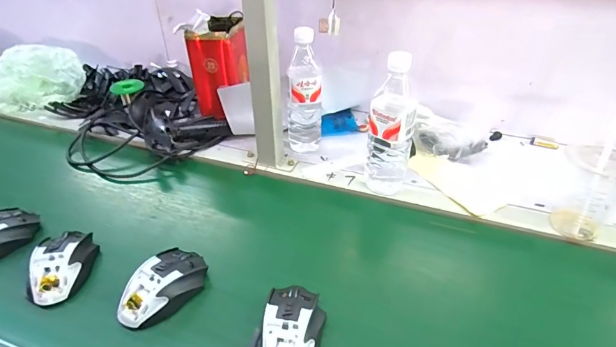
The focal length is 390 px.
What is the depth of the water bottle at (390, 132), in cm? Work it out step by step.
Endpoints: (399, 50), (383, 195)
Real span ≈ 22.6 cm
Span in the image = √((399 − 383)² + (195 − 50)²) = 146 px
Depth = focal length × real span ÷ span in the image = 390 × 22.6 ÷ 146 = 60.4 cm
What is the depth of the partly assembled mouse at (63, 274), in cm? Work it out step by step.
Endpoints: (63, 232), (63, 302)
Real span ≈ 9.3 cm
Span in the image = 302 − 232 = 70 px
Depth = focal length × real span ÷ span in the image = 390 × 9.3 ÷ 70 = 51.8 cm
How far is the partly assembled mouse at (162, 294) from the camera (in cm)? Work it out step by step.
Endpoints: (119, 322), (198, 253)
Real span ≈ 13.2 cm
Span in the image = √((198 − 119)² + (322 − 253)²) = 105 px
Depth = focal length × real span ÷ span in the image = 390 × 13.2 ÷ 105 = 49.0 cm
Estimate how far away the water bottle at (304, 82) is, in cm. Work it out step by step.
Endpoints: (305, 26), (304, 153)
Real span ≈ 23.1 cm
Span in the image = √((305 − 304)² + (153 − 26)²) = 127 px
Depth = focal length × real span ÷ span in the image = 390 × 23.1 ÷ 127 = 70.9 cm
